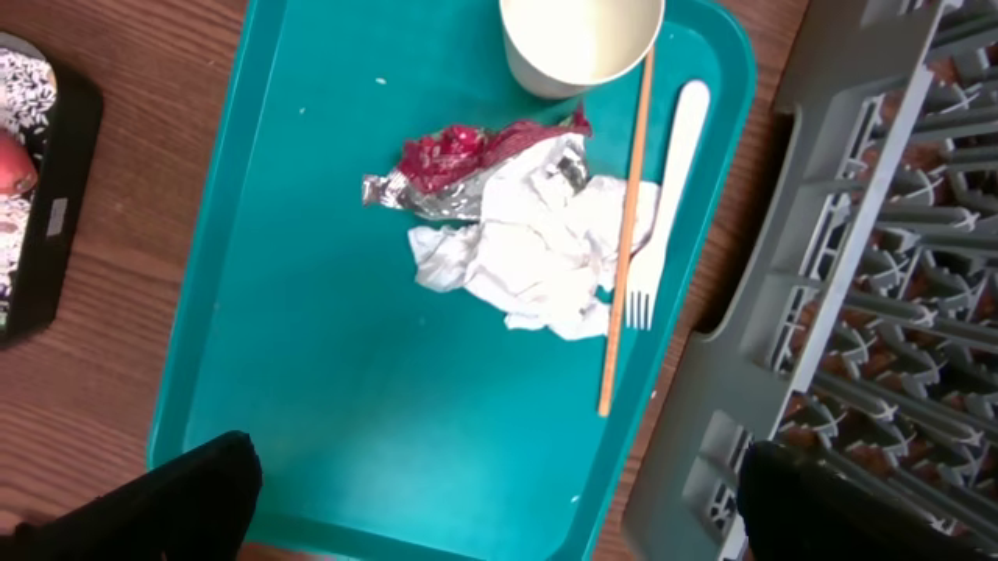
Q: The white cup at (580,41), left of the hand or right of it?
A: I'm going with right.
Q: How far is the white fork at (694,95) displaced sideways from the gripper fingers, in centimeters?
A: Best guess: 12.1 cm to the right.
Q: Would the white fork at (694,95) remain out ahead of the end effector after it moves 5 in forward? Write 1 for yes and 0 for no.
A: 1
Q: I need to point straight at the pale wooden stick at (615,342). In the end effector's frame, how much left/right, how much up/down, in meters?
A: Move 0.075 m to the right and 0.110 m down.
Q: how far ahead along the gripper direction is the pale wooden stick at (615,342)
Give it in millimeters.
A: 211 mm more.
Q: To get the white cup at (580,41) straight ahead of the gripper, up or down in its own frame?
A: In gripper coordinates, pointing straight at the white cup at (580,41) requires the gripper to move up.
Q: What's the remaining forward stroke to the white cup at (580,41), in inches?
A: Estimated 7.7 in.
